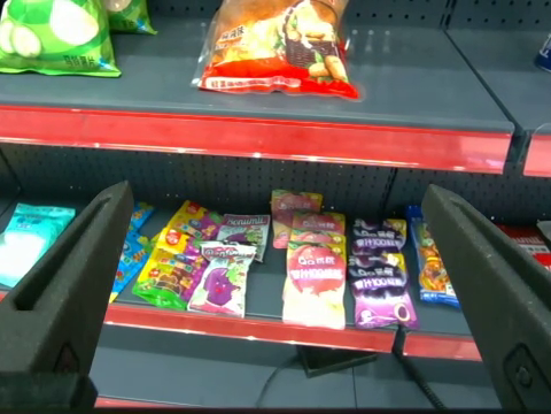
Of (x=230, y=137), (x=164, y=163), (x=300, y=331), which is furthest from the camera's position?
(x=164, y=163)

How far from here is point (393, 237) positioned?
0.802 metres

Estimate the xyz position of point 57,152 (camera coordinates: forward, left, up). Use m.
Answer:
(0.817, 0.489, 0.122)

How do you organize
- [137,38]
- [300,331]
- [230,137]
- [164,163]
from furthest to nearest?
[164,163] → [300,331] → [137,38] → [230,137]

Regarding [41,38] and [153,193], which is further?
[153,193]

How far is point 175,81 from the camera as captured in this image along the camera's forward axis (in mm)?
439

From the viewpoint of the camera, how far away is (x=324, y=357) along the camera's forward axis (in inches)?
39.40

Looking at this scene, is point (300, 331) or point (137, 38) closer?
point (137, 38)

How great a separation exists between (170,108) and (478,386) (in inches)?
41.71

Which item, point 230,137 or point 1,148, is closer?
point 230,137

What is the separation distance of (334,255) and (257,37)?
44.5 centimetres

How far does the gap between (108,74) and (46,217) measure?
47.9cm

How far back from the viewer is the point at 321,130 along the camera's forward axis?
0.388 m

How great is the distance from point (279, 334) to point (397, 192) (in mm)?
398

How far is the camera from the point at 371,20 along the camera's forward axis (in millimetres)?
603

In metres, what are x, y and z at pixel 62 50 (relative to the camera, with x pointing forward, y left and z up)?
(0.422, 0.246, 0.181)

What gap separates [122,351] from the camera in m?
0.979

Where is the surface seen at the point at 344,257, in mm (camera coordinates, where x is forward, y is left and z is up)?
(736, -132, -97)

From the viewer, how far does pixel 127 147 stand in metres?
0.395

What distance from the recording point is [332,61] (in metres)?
0.415

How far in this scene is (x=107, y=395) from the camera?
90.5 centimetres

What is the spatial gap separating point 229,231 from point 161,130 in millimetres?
419

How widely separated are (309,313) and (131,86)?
472 millimetres
